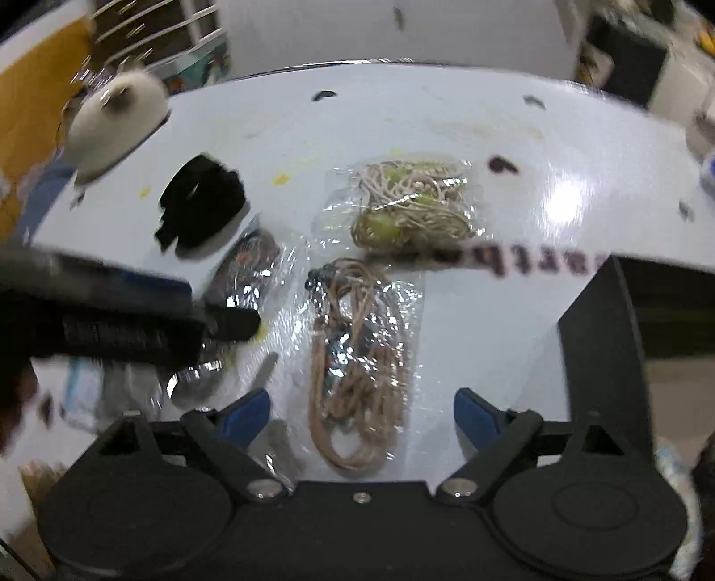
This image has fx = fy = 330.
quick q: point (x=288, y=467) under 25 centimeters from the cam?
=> yes
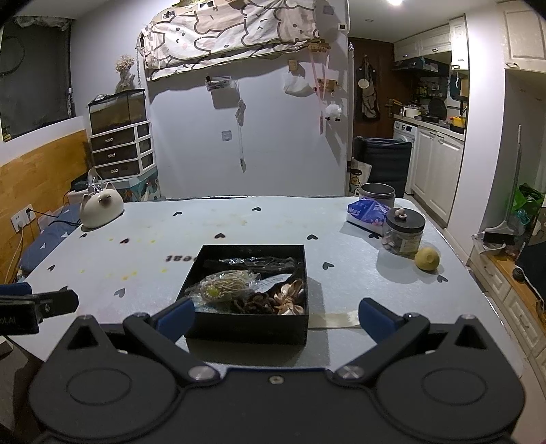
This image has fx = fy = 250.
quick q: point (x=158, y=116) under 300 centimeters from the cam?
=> yes
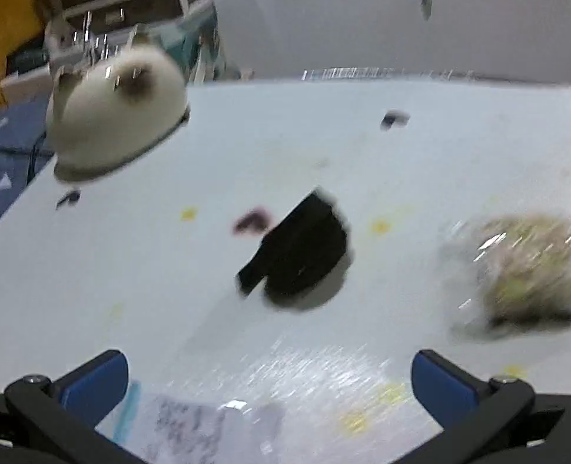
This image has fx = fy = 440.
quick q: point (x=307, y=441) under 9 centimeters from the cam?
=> no
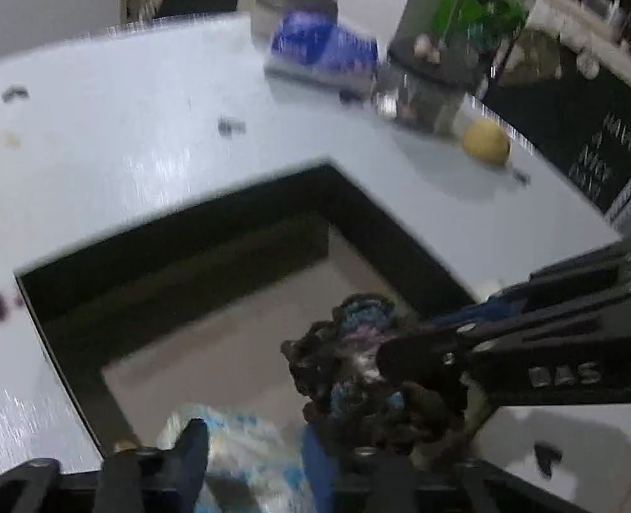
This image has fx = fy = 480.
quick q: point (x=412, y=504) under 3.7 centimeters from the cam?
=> no
